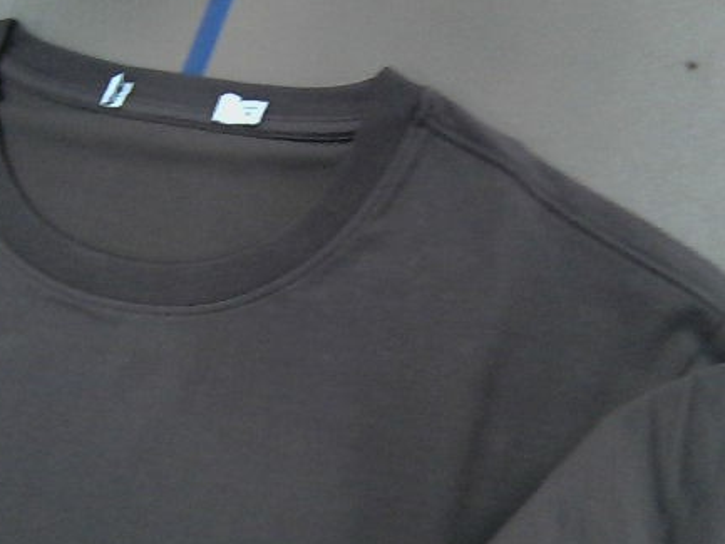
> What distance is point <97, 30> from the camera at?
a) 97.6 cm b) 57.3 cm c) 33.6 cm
c) 33.6 cm
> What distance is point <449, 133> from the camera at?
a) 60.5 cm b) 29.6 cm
b) 29.6 cm
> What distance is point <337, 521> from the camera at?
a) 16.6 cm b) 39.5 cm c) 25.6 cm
c) 25.6 cm
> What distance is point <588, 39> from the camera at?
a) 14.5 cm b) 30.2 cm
b) 30.2 cm
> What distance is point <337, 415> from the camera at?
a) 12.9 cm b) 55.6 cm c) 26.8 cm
c) 26.8 cm
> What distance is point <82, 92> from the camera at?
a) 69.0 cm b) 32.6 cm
b) 32.6 cm
